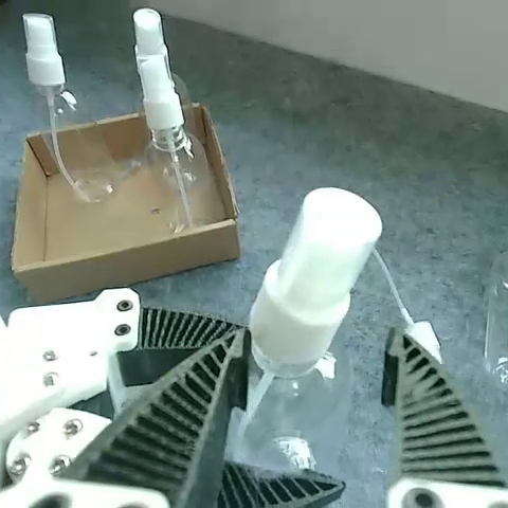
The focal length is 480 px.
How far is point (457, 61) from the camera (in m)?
0.469
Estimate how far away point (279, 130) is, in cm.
46.5
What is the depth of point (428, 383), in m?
0.102
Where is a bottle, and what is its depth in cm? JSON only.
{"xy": [78, 148], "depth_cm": 38.4}
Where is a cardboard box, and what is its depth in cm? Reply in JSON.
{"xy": [85, 253], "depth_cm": 32.7}
